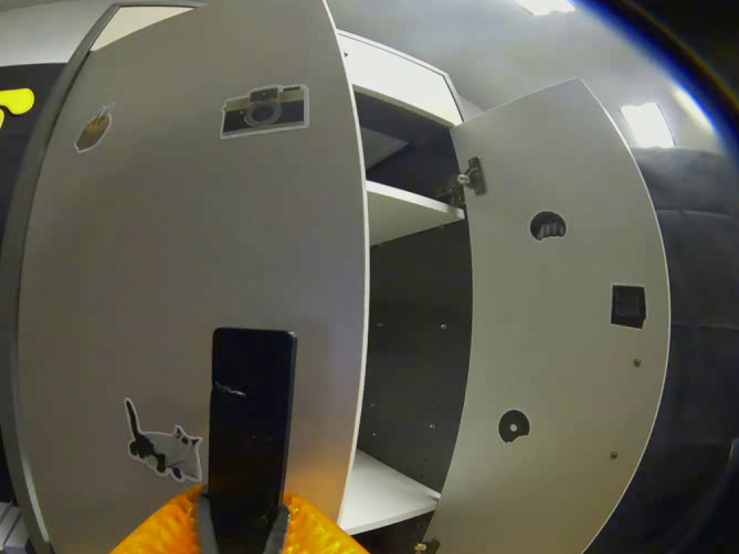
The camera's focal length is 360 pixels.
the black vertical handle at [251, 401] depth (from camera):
0.109 m
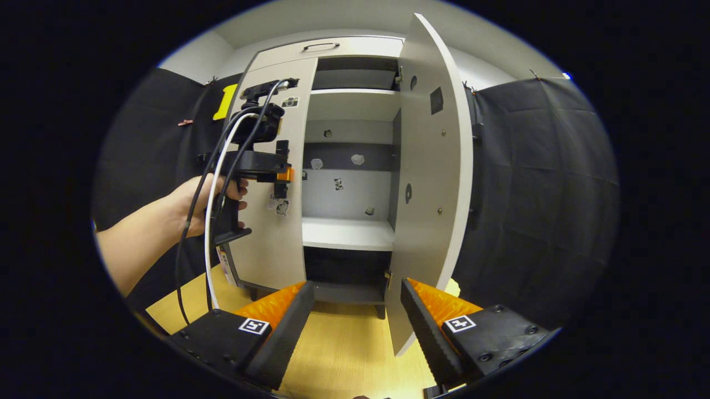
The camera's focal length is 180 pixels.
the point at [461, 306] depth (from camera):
0.080 m
